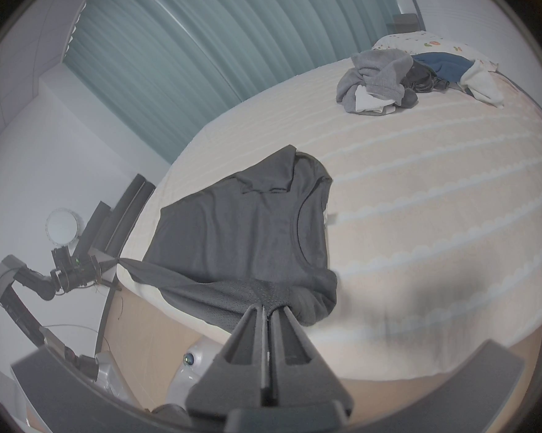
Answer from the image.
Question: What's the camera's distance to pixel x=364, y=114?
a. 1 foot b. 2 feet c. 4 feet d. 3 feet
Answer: a

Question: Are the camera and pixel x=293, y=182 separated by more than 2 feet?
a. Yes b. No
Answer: b

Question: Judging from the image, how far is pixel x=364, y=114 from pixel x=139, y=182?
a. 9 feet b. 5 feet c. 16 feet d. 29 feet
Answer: a

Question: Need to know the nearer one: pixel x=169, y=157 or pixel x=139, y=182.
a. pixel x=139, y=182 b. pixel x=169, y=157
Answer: a

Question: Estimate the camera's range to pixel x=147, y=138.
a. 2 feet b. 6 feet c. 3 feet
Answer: b

